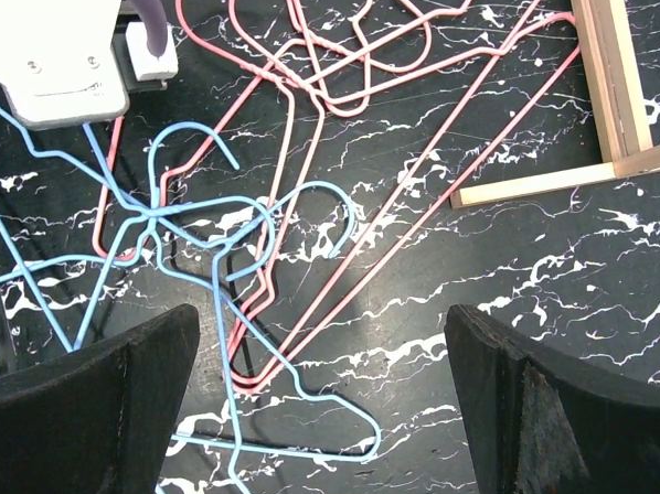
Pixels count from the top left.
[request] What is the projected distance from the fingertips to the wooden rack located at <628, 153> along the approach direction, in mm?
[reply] 183 mm
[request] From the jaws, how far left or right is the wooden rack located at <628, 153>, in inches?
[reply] 8.8 in right
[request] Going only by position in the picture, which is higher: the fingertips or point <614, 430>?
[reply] the fingertips
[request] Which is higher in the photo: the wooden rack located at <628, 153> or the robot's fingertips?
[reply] the wooden rack located at <628, 153>
